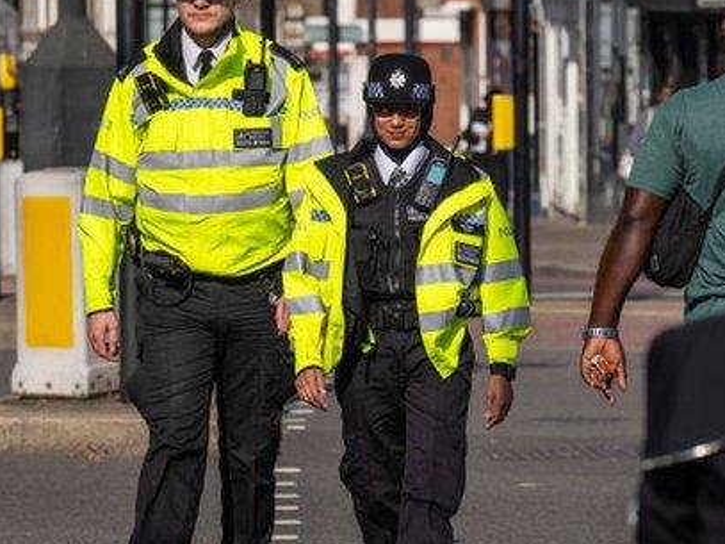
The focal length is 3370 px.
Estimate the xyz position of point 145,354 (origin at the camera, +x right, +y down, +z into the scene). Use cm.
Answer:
(-61, 23, 946)

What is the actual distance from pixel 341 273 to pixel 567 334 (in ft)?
44.8

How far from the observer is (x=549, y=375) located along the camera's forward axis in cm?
1943

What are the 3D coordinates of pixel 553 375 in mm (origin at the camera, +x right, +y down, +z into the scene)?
(1100, 596, 19457)

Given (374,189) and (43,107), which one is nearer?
(374,189)

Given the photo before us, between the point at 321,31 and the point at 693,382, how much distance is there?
2020 inches

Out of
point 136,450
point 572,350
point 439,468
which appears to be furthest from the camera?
point 572,350

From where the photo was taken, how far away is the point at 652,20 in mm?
43581

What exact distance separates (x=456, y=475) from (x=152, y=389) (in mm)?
896

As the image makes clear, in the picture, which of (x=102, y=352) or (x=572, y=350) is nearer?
(x=102, y=352)

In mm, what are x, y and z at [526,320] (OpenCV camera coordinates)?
(458, 134, 9421)

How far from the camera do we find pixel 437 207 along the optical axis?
9181 millimetres

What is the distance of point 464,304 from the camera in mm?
9200

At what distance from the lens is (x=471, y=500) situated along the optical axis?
13280mm

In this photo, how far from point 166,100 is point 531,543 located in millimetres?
3159

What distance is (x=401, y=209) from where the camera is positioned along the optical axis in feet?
30.2

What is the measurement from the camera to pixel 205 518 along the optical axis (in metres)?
12.8

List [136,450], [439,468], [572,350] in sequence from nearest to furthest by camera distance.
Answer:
[439,468] < [136,450] < [572,350]

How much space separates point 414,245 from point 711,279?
1270mm

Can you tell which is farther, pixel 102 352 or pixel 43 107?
pixel 43 107

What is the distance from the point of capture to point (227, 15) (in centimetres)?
937

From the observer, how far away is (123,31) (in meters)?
14.9

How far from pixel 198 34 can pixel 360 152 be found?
56cm
